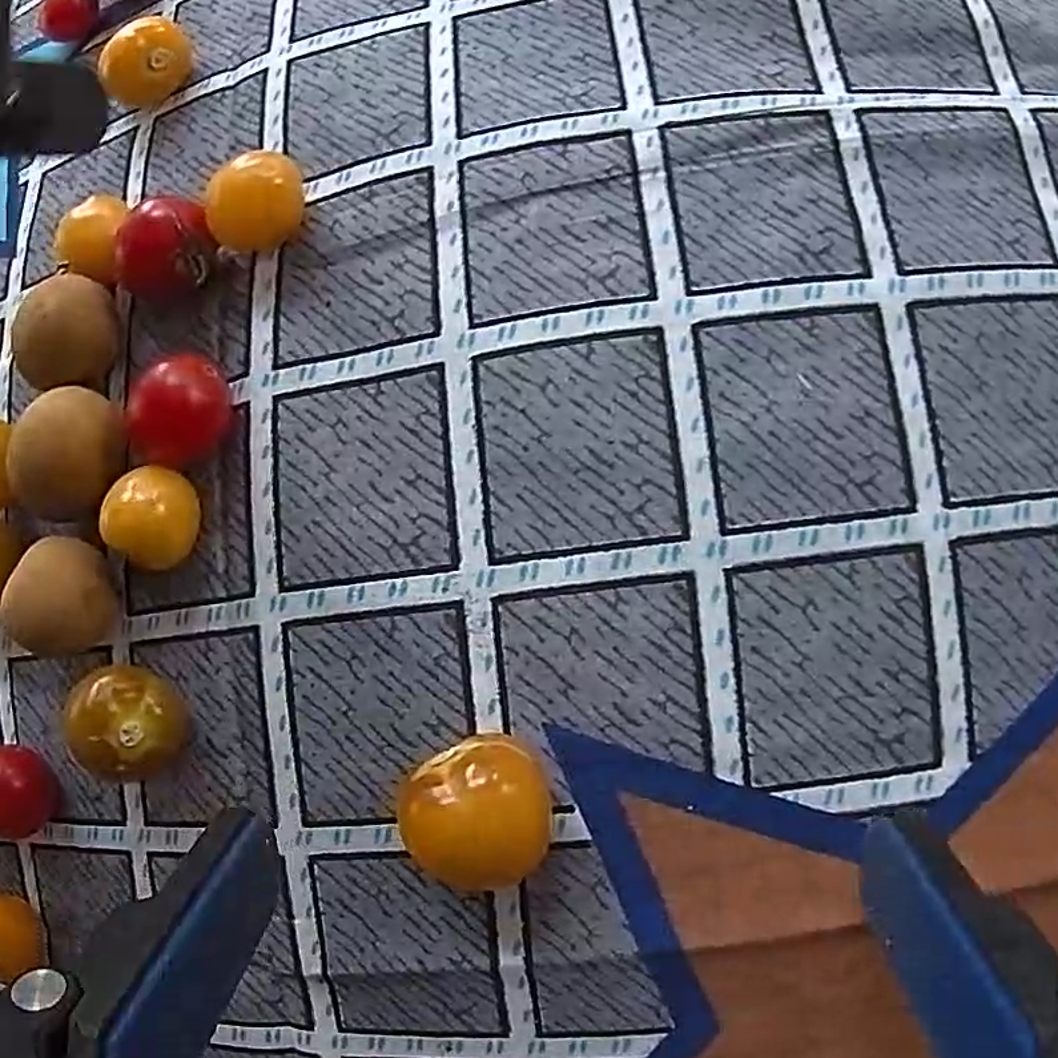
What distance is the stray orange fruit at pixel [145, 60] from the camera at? Approximately 14.5 centimeters.
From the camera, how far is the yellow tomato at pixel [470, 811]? Roughly 12.0 centimeters from the viewpoint.
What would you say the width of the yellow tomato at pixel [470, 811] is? It measures about 2.5 centimeters.
